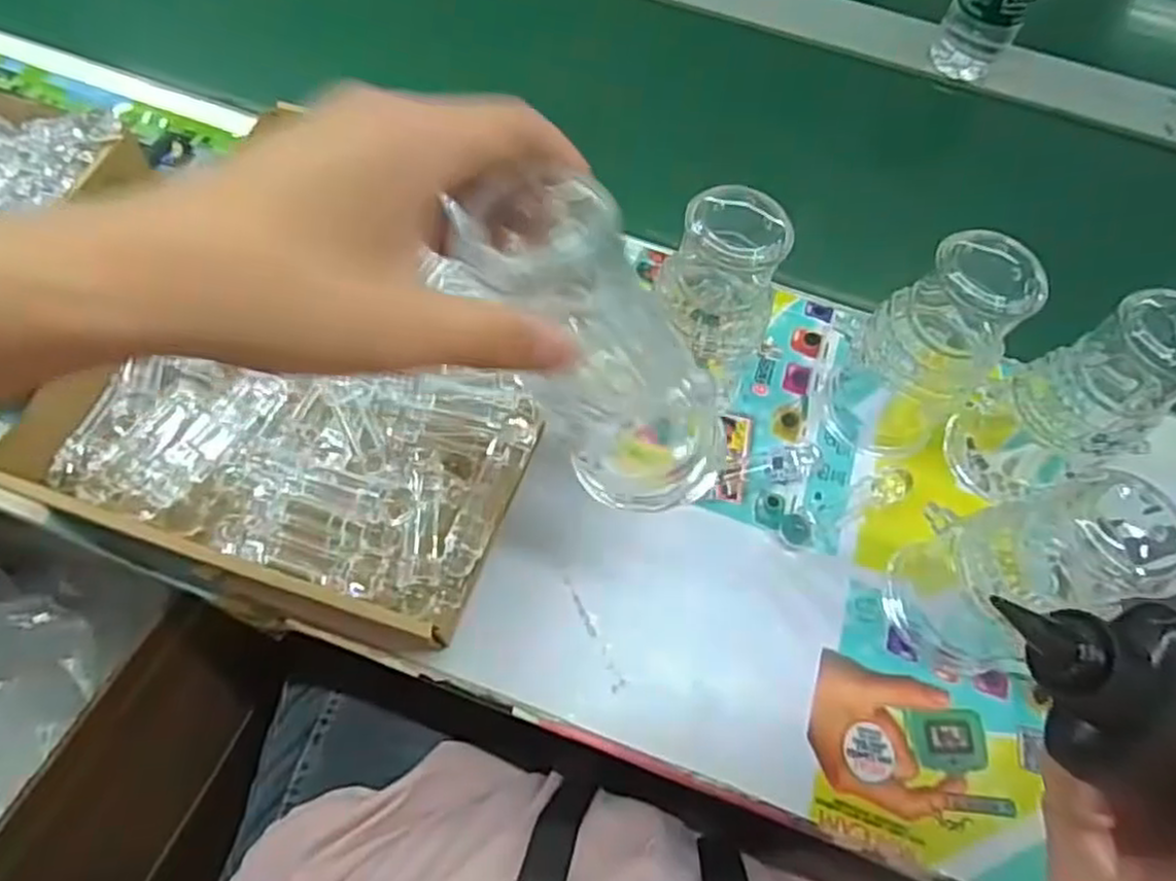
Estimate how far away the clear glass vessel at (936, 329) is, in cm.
44.5
